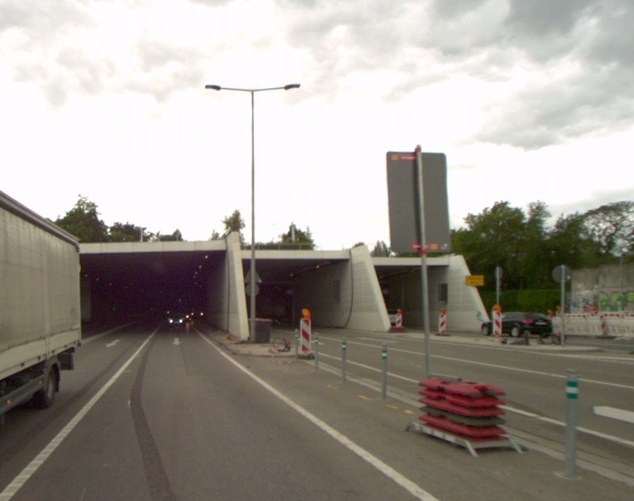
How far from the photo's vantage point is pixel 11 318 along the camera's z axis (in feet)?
17.2

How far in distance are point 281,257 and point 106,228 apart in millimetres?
47432

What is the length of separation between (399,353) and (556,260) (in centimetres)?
3990

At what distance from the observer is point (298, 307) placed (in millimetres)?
56197

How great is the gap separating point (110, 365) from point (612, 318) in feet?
96.7

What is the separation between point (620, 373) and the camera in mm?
13445

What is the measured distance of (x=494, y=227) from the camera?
5492 centimetres

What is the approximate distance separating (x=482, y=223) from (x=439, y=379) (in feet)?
147

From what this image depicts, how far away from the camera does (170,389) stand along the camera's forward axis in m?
9.84

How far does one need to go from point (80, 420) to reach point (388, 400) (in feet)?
17.3

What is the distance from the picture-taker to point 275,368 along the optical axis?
13.7 m

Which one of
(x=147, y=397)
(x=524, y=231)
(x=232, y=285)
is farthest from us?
(x=524, y=231)

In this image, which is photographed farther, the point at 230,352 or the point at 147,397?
the point at 230,352

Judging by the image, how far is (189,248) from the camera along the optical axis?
30.3m

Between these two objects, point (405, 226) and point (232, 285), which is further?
point (232, 285)

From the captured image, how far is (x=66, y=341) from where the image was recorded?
26.3 ft

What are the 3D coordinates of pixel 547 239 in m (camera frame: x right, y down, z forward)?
(19.76, -0.58, 52.16)

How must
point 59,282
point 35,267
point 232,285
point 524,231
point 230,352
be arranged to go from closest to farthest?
point 35,267
point 59,282
point 230,352
point 232,285
point 524,231

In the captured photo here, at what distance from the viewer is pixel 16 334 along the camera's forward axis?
17.7 feet

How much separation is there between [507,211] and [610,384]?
44272mm

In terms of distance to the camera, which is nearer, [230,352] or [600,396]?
[600,396]

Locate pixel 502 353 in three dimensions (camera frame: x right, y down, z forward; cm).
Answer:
(614, 368, 1905)

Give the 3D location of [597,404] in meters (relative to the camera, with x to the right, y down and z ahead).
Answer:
(4.47, 2.64, 9.41)
